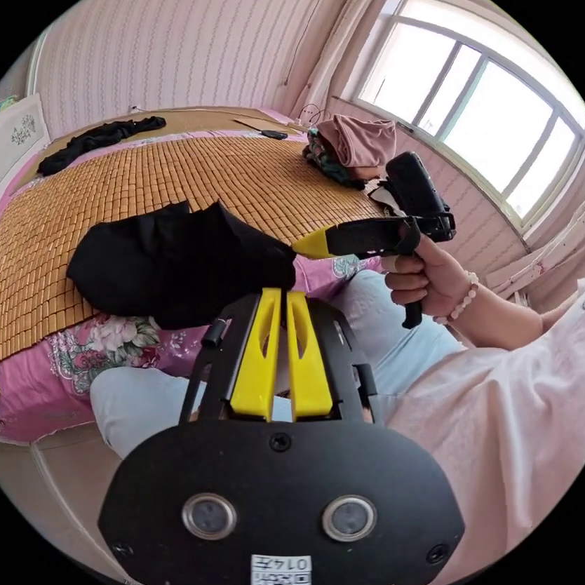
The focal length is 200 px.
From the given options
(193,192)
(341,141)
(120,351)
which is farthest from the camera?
(341,141)

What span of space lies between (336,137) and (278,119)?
121.0cm

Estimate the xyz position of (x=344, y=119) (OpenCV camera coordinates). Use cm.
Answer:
(23.6, -76.9, 65.9)

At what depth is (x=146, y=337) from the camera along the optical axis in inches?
11.93

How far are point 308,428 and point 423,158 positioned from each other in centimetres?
210.5

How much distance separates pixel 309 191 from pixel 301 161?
0.328 meters

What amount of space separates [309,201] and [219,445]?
0.750 meters

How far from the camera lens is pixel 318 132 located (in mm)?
783

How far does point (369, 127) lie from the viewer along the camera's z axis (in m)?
0.695

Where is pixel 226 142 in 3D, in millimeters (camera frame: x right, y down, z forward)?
(-350, -796, 828)

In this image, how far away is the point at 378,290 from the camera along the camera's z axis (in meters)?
0.448

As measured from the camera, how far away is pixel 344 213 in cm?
71.0

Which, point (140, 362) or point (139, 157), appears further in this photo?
point (139, 157)

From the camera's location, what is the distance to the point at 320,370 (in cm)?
7.4

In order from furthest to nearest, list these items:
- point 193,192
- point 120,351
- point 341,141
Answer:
point 341,141
point 193,192
point 120,351

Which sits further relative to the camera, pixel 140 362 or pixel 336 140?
pixel 336 140

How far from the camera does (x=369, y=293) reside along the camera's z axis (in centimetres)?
46.9

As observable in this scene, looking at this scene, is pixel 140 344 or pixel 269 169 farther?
pixel 269 169

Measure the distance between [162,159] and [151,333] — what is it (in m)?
0.756

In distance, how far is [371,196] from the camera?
87.1 centimetres

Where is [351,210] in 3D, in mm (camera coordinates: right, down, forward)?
(245, -337, 749)

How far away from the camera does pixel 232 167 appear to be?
2.239 feet

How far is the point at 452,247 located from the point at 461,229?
0.663ft
